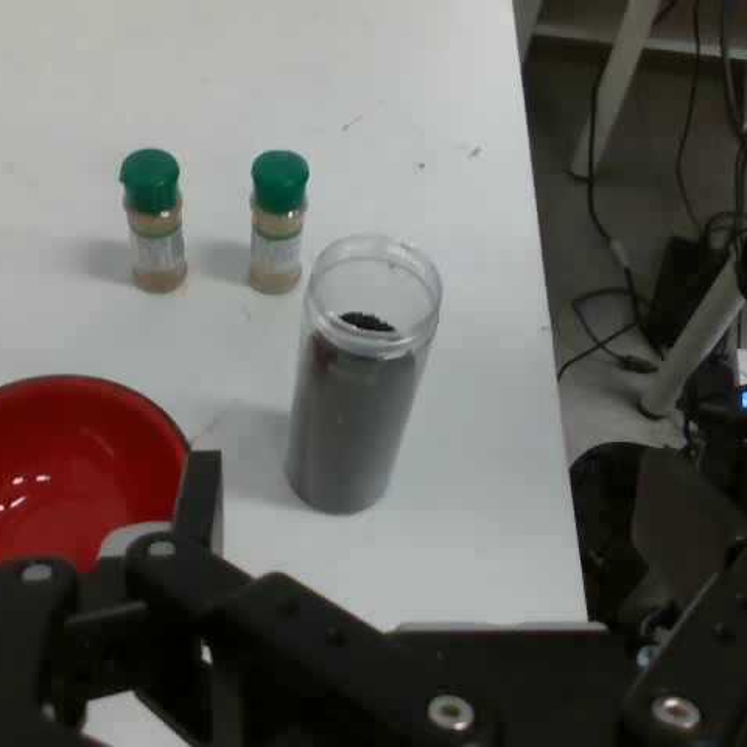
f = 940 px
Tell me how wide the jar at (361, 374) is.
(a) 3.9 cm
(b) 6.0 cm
b

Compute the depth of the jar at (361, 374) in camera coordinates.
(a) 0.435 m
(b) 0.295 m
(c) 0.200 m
a

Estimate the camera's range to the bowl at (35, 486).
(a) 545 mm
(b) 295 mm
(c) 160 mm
a

